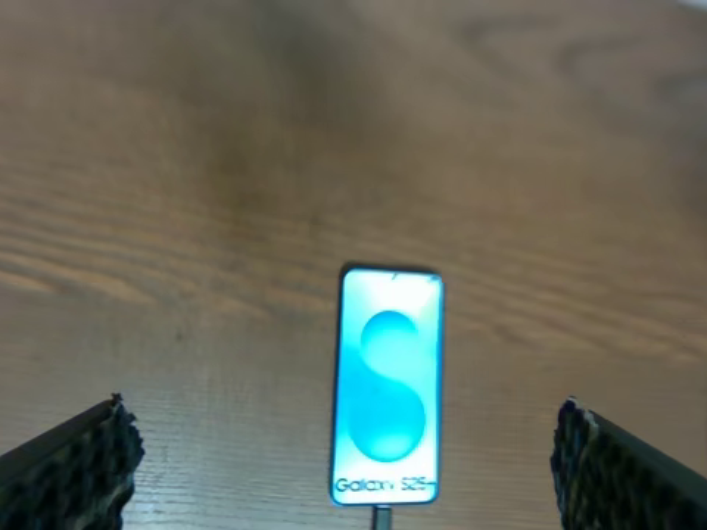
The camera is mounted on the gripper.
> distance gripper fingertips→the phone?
~243 mm
